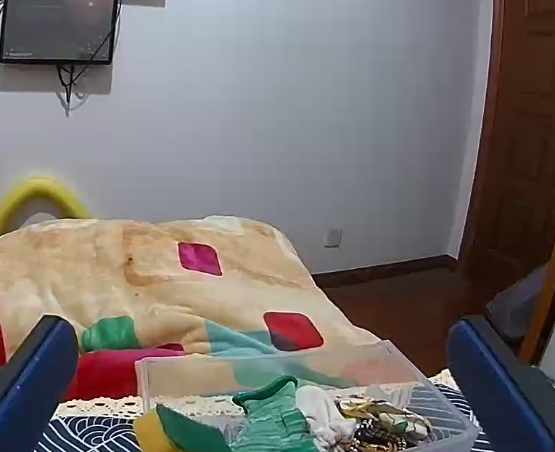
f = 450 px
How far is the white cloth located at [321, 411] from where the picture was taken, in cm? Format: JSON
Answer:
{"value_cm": 34.8}
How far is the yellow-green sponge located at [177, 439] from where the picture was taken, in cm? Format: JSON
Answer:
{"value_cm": 25.9}
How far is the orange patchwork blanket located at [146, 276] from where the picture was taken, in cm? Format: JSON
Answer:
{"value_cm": 79.4}
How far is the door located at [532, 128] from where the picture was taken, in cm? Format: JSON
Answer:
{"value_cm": 191.5}
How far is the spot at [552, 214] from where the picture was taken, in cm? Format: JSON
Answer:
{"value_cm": 185.0}
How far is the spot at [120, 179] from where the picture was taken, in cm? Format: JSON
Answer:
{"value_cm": 157.0}
